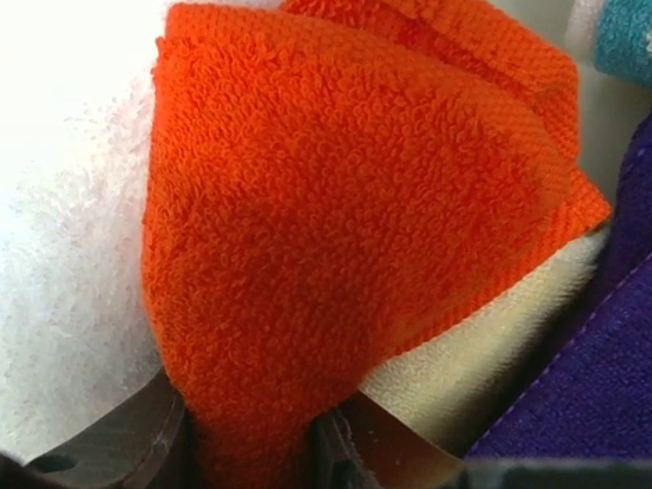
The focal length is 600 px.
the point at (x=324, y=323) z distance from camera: 0.09m
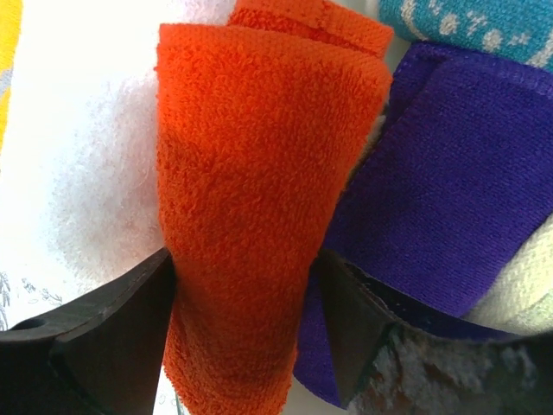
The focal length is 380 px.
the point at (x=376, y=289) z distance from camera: 0.10m
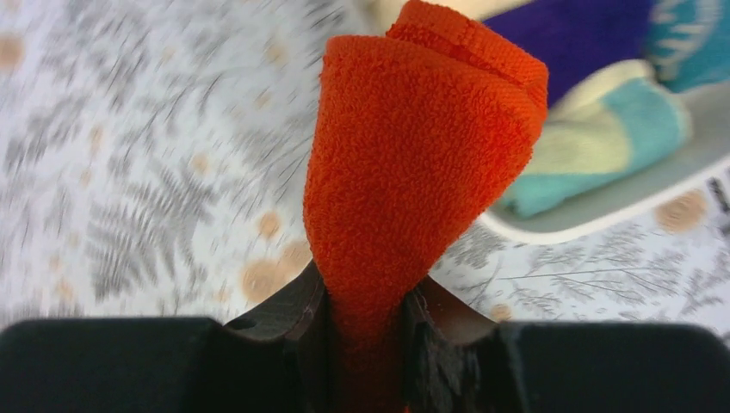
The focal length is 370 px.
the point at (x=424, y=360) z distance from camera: 0.07m
